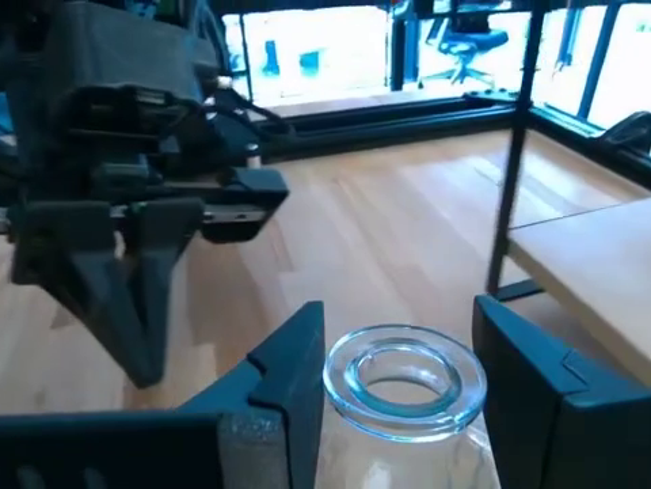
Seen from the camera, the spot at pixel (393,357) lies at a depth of 9 centimetres.
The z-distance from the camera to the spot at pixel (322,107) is 56 centimetres.
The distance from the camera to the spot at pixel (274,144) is 43 centimetres.
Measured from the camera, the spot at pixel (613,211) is 25 centimetres away.
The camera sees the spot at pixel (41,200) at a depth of 18 centimetres.
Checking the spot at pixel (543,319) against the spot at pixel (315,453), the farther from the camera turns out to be the spot at pixel (543,319).
